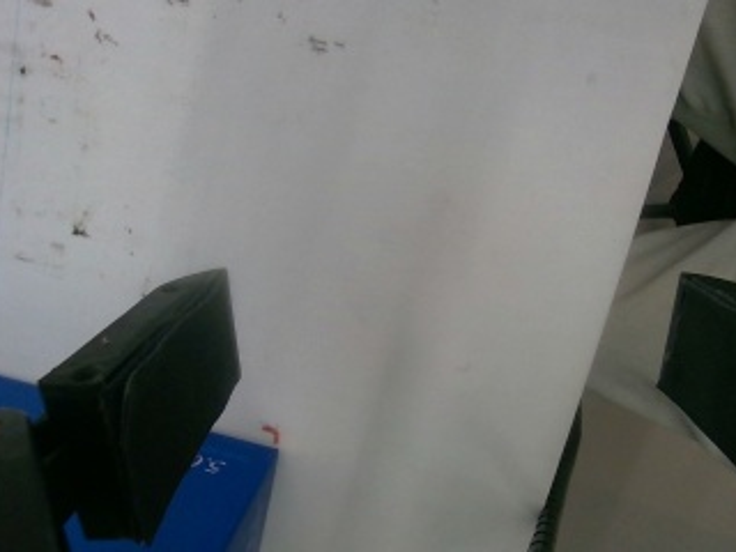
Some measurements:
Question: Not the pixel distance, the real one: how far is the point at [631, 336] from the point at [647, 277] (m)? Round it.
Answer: approximately 0.05m

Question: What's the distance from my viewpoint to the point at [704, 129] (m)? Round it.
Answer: approximately 0.40m

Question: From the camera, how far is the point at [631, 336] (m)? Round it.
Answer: approximately 0.36m

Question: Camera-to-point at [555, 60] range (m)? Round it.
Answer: approximately 0.22m

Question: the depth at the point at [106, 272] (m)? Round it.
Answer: approximately 0.25m

